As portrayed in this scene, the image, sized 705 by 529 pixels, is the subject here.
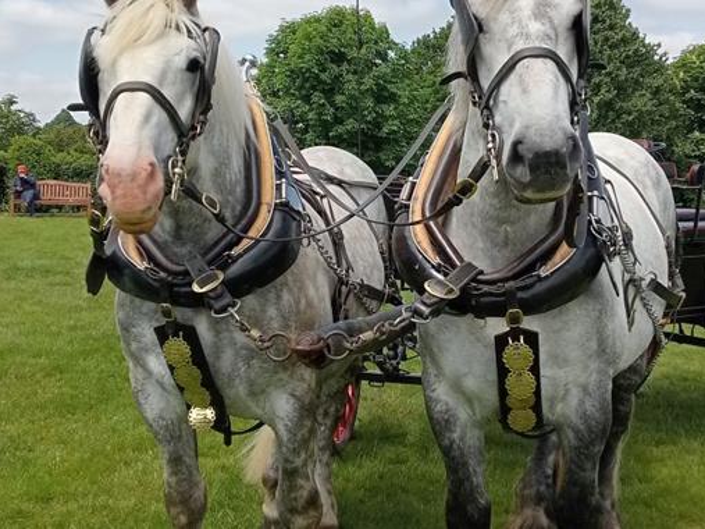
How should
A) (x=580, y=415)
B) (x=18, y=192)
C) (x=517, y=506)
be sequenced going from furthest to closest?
1. (x=18, y=192)
2. (x=517, y=506)
3. (x=580, y=415)

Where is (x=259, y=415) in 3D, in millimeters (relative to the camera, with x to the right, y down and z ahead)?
(-316, 511, 2972)

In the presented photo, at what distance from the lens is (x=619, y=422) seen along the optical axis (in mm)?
3801

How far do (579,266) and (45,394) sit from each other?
512cm

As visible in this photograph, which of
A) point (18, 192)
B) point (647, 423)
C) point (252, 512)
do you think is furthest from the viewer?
point (18, 192)

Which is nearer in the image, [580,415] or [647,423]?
[580,415]

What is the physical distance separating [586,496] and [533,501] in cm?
79

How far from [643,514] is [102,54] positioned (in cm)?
342

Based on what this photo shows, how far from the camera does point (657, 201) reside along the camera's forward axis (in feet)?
13.5

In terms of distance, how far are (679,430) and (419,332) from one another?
11.4ft

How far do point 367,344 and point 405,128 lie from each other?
2309cm

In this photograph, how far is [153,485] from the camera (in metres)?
4.75

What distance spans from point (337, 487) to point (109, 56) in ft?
10.2

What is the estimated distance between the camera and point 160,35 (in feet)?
7.76

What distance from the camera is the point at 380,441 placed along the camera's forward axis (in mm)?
5526

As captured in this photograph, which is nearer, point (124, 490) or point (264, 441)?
point (264, 441)

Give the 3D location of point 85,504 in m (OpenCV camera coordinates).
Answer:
(-1.36, 1.22, 4.46)

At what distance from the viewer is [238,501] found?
178 inches

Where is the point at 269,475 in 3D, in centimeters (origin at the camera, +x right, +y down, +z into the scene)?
(-36, 91, 379)

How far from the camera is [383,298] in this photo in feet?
12.7

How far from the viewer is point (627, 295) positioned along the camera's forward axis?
2.89 metres

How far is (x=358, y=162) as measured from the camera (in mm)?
4777

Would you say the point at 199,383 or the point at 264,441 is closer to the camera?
the point at 199,383
